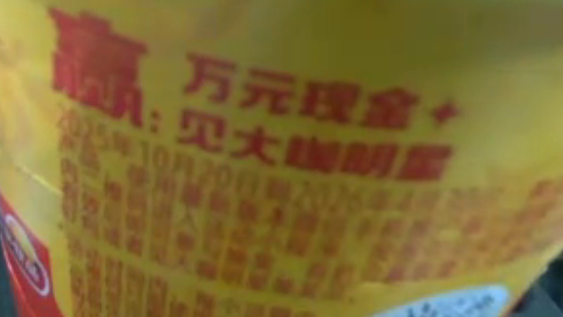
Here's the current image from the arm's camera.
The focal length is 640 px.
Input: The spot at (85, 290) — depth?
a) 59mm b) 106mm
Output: a
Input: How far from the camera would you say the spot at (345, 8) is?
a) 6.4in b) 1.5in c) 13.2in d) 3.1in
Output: b
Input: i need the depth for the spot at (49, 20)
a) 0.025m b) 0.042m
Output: b
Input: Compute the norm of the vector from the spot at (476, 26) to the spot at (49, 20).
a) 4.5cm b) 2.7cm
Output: b
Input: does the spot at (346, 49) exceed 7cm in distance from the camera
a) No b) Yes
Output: a
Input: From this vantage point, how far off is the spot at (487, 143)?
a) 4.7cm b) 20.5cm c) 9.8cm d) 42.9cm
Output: a
